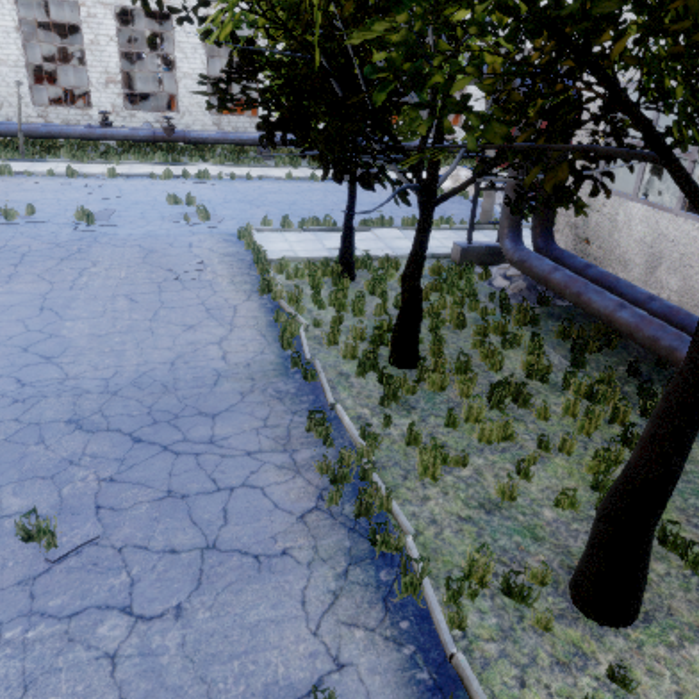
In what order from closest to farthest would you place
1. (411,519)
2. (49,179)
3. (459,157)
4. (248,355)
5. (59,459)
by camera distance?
(411,519), (59,459), (459,157), (248,355), (49,179)

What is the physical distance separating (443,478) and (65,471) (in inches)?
197

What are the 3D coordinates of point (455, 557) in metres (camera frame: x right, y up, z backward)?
(1.25, -2.41, -6.65)

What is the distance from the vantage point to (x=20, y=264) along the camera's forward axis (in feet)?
47.4

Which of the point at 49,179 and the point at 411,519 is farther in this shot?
the point at 49,179

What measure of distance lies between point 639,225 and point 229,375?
9.71 metres

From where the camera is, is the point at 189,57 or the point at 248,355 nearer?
the point at 248,355

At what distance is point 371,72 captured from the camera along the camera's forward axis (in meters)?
4.52

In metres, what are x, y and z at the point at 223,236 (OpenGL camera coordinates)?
(-3.83, 3.51, -17.72)

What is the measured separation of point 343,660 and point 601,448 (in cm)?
473

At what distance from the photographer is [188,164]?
1104 inches

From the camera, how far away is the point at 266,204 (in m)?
21.9

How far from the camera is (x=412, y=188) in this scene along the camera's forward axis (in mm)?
8347

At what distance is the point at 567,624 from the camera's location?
19.3 feet

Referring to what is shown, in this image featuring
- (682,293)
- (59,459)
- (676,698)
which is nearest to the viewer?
(676,698)

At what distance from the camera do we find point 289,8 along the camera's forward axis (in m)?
7.24

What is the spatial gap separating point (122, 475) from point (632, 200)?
12.0 meters

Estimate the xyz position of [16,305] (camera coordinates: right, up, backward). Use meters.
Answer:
(-6.91, 0.93, -12.27)

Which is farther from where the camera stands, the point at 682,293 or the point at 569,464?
the point at 682,293

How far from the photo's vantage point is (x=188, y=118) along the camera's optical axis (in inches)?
1303

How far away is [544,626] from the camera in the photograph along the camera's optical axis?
19.1 feet

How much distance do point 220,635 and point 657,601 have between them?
184 inches

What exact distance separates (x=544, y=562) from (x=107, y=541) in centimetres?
490
